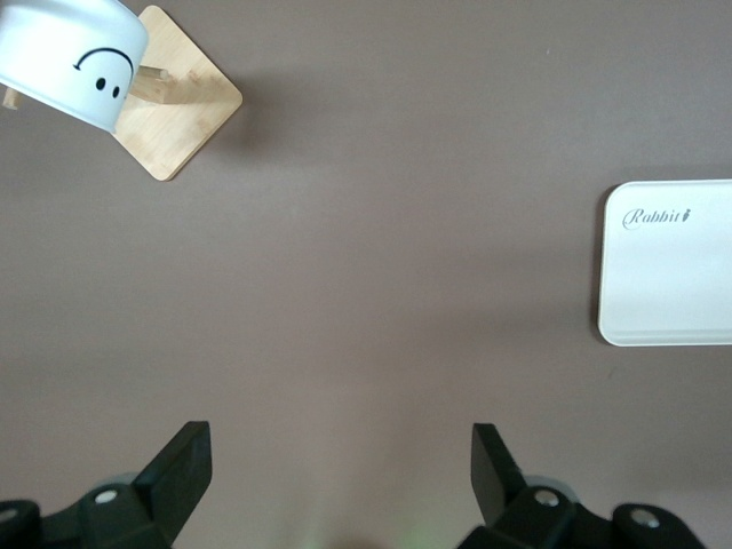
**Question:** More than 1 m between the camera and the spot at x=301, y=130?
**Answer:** no

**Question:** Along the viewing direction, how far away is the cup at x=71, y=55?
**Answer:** 30.2 cm

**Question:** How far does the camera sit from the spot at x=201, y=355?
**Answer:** 63.1 cm

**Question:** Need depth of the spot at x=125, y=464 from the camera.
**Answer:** 66.2 cm

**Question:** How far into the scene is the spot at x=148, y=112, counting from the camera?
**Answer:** 57.1 cm

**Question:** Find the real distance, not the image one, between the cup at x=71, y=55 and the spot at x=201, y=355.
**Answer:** 42.3 cm

